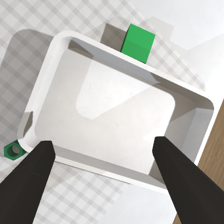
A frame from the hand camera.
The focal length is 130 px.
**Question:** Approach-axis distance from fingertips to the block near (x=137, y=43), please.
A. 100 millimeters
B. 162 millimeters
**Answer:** A

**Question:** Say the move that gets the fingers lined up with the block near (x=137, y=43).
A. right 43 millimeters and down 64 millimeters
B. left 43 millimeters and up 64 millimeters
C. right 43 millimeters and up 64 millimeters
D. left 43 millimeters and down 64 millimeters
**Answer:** C

